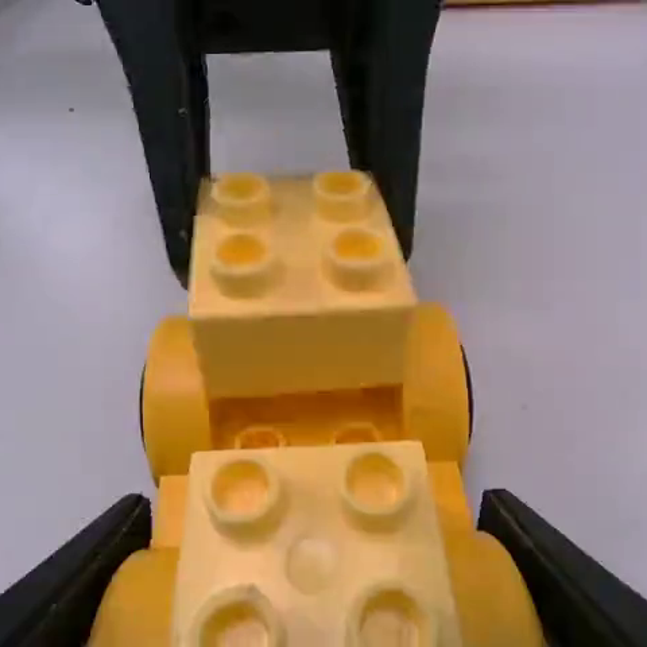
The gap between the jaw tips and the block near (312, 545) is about 3.2 centimeters.
